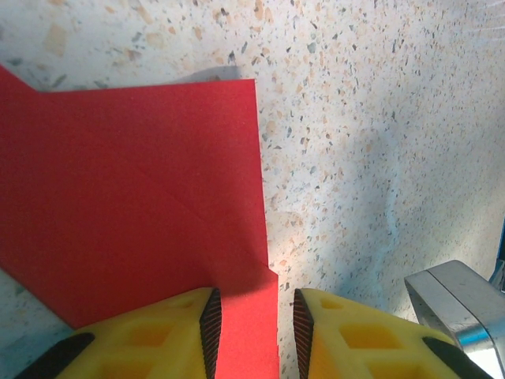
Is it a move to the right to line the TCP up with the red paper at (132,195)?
no
